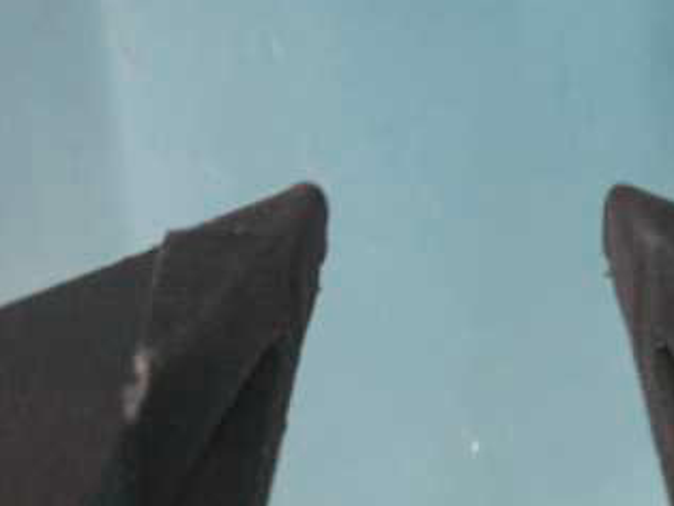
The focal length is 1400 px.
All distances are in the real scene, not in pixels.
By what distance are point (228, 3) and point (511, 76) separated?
5.3cm

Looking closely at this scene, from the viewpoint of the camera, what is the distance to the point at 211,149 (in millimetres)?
256

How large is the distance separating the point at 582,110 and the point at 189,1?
0.241 feet

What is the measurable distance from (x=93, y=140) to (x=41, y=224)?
0.73 inches

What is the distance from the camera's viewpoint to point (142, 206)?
0.259 m

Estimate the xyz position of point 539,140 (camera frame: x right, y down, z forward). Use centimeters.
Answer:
(3.7, -2.0, 24.9)

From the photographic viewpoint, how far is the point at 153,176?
258mm

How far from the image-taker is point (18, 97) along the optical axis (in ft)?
0.844

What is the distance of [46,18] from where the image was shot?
0.833 ft

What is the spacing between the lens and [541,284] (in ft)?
0.835

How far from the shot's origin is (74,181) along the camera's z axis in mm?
259

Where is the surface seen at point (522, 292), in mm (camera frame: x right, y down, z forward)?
(34, 7, 255)

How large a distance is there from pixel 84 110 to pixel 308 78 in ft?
0.135

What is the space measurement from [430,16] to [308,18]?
2.2 cm

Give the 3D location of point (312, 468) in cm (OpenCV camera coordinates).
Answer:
(-0.5, 4.0, 26.6)

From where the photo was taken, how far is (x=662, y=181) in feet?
0.816

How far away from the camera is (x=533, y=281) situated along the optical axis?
255mm

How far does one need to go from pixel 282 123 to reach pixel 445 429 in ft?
0.212
